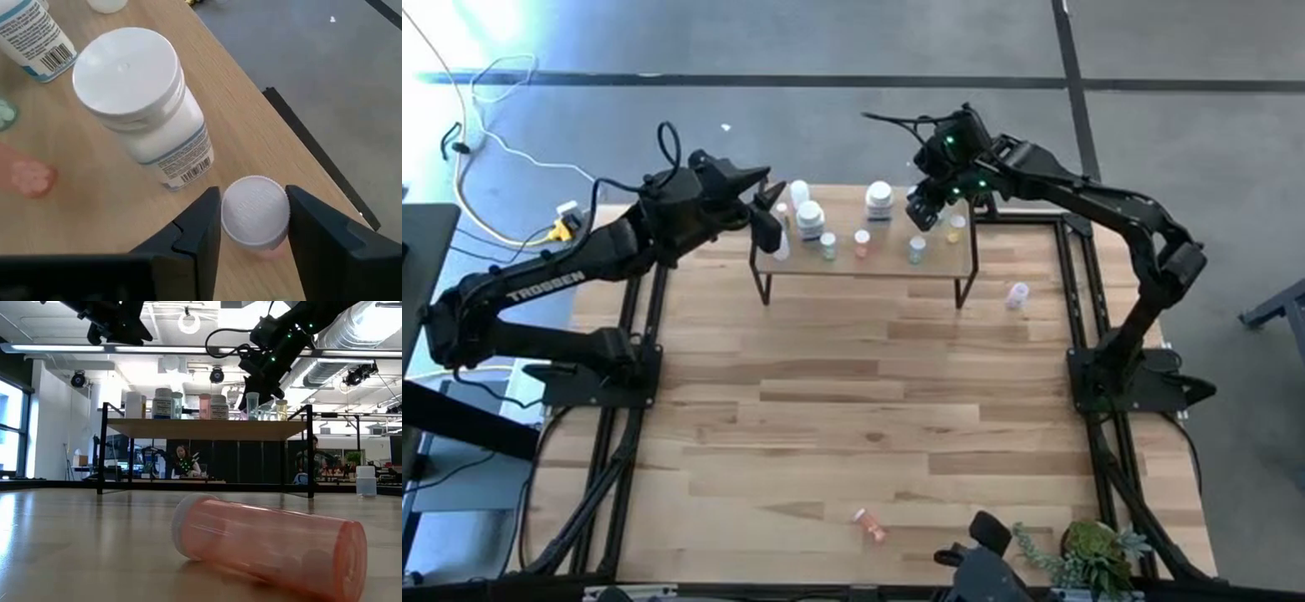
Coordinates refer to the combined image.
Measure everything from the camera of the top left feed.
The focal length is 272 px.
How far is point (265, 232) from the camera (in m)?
0.09
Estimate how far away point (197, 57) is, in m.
0.20
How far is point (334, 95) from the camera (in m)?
1.30
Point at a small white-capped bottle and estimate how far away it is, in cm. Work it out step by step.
Pixel: (254, 213)
Edges: (251, 251), (258, 176)
Apparent size = √((258 − 251)² + (251 − 176)²) = 75 px
Real size ≈ 2.7 cm
Depth = focal length × real size / apparent size = 272 × 2.7 / 75 = 9.8 cm
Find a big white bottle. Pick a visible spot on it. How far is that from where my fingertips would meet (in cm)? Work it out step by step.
Where the fingertips would meet: at (255, 196), depth ≈ 10.9 cm
Big white bottle: at (143, 105), depth ≈ 9.3 cm
Ahead = object depth − fingertip depth = 9.3 − 10.9 = -1.6 cm
Right of the fingertips ≈ -4.0 cm
Down from the fingertips ≈ -3.4 cm
Total distance = √(ahead² + right² + down²) = √((-1.6)² + (-4.0)² + (-3.4)²) = 5.5 cm
